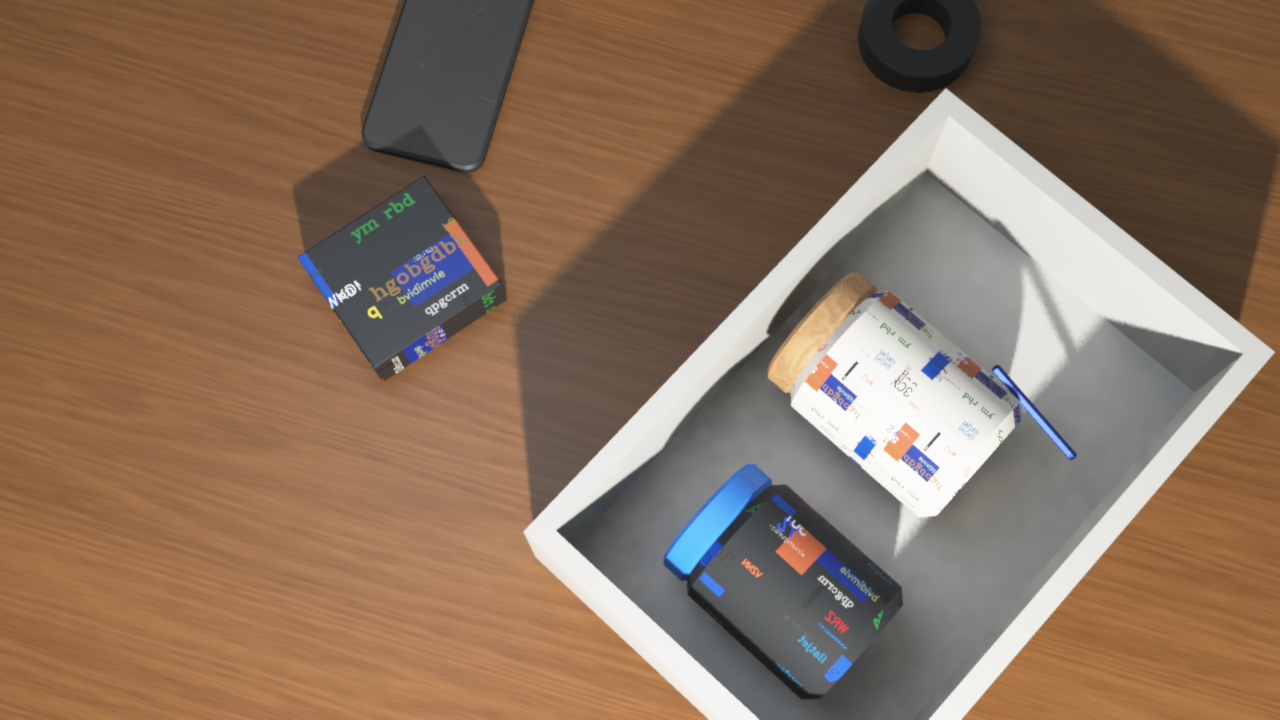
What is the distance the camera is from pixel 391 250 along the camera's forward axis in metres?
0.824

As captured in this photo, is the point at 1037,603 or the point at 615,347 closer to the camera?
the point at 1037,603

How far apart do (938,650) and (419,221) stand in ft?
1.111

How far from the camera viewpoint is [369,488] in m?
0.819

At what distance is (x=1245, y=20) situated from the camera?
884 mm

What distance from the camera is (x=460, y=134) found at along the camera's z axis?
863mm

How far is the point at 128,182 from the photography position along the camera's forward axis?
867 millimetres

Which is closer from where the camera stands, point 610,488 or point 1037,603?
point 1037,603

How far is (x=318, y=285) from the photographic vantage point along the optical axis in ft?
2.690

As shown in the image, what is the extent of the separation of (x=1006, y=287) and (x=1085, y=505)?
0.120 meters

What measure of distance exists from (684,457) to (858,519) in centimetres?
9.3

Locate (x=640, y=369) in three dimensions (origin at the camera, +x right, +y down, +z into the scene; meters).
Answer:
(0.000, 0.005, 0.834)

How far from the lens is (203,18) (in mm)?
893

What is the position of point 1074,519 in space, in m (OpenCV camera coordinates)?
(0.218, 0.080, 0.807)

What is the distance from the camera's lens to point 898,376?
29.58 inches

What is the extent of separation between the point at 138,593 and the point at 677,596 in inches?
10.61

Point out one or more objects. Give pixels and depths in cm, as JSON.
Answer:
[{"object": "jar", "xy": [783, 581], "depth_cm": 73.0}]

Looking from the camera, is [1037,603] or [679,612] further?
[679,612]
